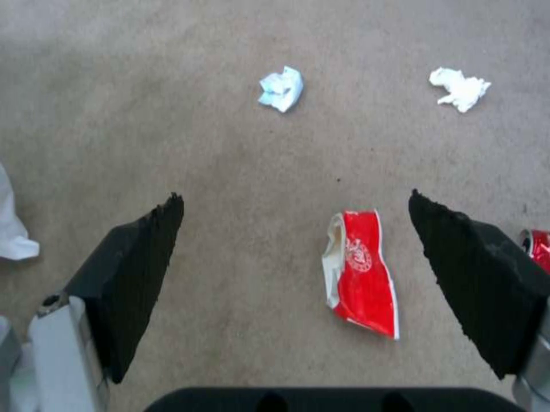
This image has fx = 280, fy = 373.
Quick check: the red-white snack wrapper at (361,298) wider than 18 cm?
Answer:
No.
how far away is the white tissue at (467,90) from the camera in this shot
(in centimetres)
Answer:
About 59.6 cm.
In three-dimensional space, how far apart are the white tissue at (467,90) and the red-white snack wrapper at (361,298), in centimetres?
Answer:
~46.5 cm
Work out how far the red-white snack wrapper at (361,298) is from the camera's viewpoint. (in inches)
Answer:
Its depth is about 14.6 in.
